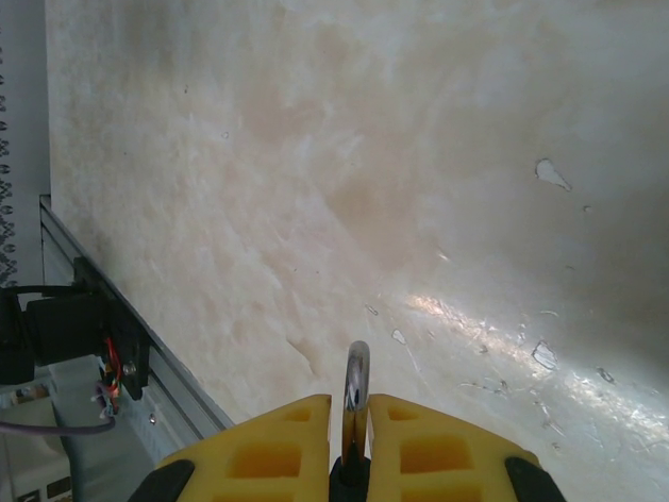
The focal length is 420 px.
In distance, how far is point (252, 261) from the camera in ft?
0.767

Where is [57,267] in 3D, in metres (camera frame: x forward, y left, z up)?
(0.582, 0.387, -0.023)

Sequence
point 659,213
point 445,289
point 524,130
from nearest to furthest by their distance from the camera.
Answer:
point 659,213 → point 524,130 → point 445,289

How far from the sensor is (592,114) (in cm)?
11.1

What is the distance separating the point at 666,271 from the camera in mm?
103

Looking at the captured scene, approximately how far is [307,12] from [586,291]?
0.159 m

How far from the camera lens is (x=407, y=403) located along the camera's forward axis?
3.24 inches

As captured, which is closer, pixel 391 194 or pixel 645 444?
pixel 645 444

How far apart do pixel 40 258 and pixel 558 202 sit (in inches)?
29.43

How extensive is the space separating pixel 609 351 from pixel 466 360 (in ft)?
0.147

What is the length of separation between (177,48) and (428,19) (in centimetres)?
19.5

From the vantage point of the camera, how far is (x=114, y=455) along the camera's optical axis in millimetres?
471

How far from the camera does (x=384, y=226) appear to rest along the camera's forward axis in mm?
165

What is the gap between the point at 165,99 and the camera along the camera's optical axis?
0.294m

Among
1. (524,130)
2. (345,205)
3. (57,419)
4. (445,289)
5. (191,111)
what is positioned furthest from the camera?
(57,419)

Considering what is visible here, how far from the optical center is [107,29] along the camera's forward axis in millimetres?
361

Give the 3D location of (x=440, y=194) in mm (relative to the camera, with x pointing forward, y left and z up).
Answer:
(146, -37, 20)

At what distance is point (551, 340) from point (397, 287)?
58 millimetres

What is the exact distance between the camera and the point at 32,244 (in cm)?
63.7

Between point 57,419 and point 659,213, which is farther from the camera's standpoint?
point 57,419

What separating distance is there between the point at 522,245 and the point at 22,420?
2.715 feet

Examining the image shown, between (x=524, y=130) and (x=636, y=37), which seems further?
(x=524, y=130)

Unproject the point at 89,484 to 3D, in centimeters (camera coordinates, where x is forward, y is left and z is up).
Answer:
(56.1, 33.3, -31.8)
